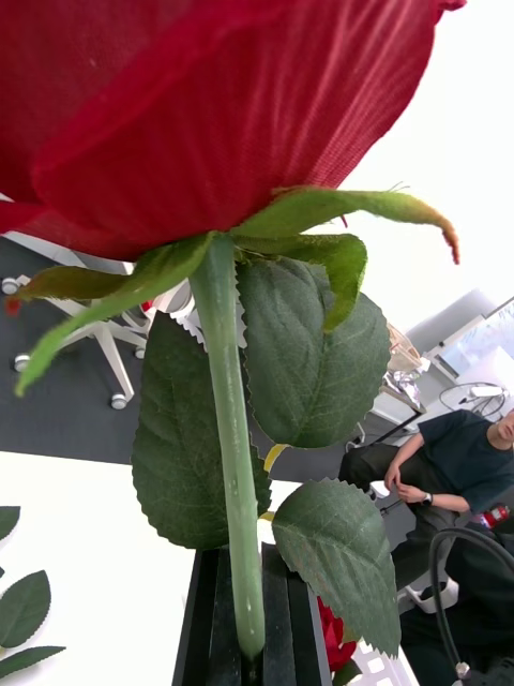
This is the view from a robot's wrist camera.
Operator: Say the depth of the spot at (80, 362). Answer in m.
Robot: approximately 1.76 metres
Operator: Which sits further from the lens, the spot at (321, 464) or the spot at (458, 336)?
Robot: the spot at (458, 336)
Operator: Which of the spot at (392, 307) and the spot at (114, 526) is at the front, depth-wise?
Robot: the spot at (114, 526)
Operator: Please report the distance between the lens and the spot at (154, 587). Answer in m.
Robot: approximately 0.51 metres
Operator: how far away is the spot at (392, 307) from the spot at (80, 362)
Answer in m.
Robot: approximately 2.27 metres
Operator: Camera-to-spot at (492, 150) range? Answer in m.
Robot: approximately 2.51 metres
